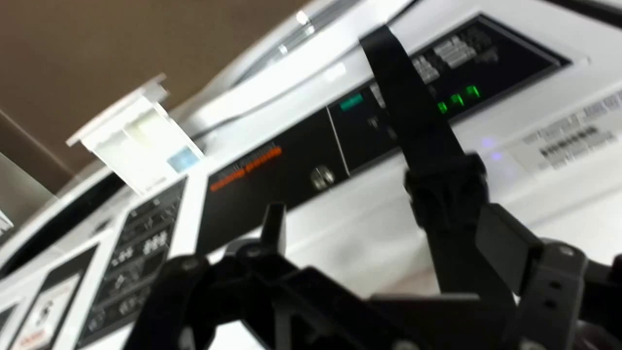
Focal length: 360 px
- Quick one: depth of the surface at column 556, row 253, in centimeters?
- It's 11.4 centimeters away.
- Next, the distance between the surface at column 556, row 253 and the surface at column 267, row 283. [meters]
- approx 0.092 meters
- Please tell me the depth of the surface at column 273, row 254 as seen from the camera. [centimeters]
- About 11.5 centimeters.
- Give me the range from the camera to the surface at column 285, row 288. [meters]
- It's 0.090 meters away.
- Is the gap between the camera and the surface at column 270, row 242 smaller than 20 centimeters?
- Yes.
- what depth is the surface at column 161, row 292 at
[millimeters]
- I'd say 95 millimeters.
